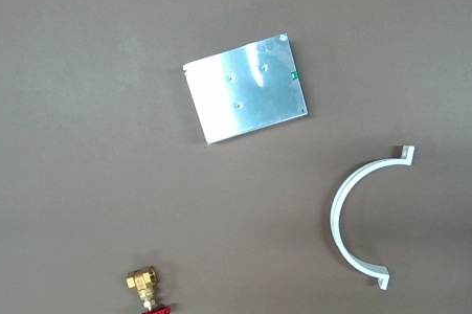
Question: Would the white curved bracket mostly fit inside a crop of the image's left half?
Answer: No.

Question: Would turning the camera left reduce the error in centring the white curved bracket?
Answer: No.

